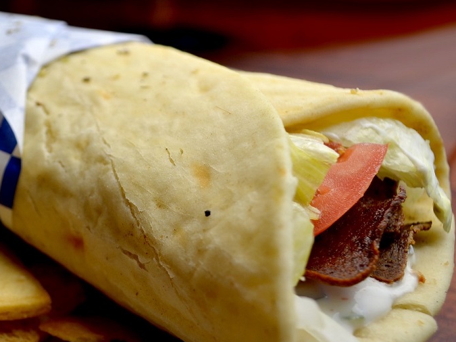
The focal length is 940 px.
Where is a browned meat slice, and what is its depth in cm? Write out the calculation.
Location: (361, 238)
Edges: (321, 280), (404, 191)
Span in the image = √((404 − 321)² + (280 − 191)²) = 122 px
Physical span ≈ 3.6 cm
Distance from the camera = focal length × physical span / span in the image = 940 × 3.6 / 122 = 27.7 cm
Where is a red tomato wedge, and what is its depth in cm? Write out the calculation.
Location: (346, 182)
Edges: (313, 233), (375, 144)
Span in the image = √((375 − 313)² + (233 − 144)²) = 108 px
Physical span ≈ 3.2 cm
Distance from the camera = focal length × physical span / span in the image = 940 × 3.2 / 108 = 27.9 cm
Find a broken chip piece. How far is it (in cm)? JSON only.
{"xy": [90, 332], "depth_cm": 30.2}
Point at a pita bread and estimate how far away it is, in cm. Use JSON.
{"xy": [202, 205], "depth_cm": 26.7}
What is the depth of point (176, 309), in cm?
27.7
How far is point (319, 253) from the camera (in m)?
0.27
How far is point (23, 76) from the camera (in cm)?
34.1
